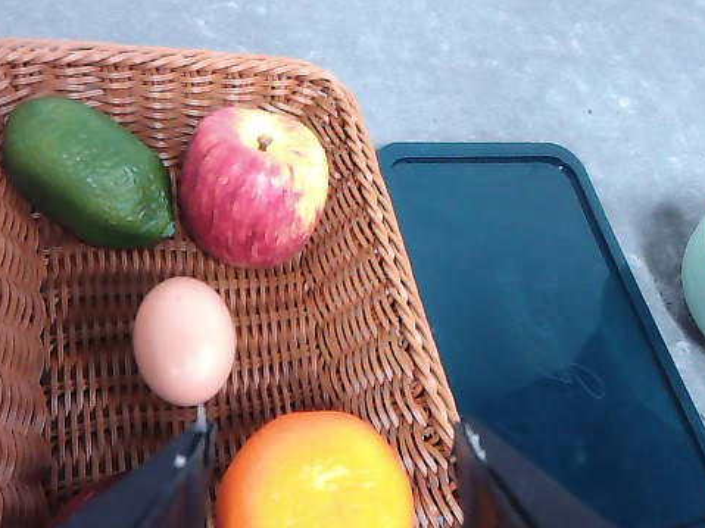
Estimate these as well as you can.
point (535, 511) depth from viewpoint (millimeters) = 91
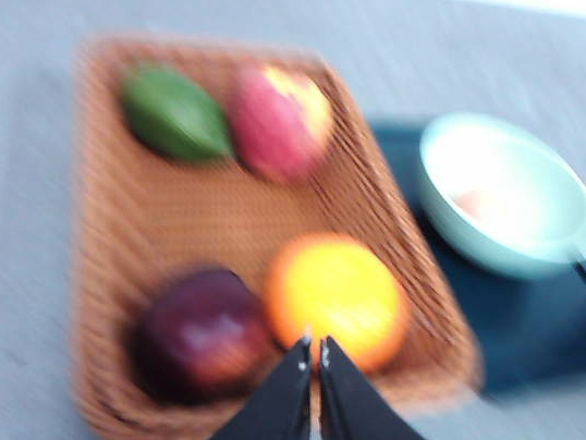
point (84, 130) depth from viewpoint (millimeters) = 311
